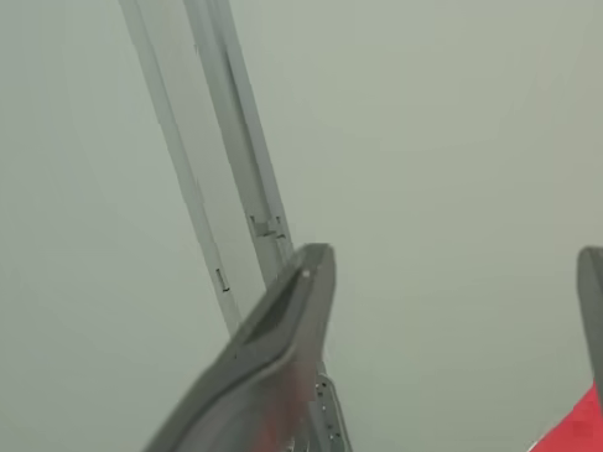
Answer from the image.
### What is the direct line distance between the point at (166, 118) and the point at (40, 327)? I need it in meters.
Around 0.283 m.

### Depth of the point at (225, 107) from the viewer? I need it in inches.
It's 32.7 in away.

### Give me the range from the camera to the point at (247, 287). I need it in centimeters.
90.4 cm from the camera.

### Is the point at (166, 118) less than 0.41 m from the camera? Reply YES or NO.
NO

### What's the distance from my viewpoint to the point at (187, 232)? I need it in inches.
The camera is 32.6 in from the point at (187, 232).

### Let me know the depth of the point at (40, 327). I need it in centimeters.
Around 67.3 cm.

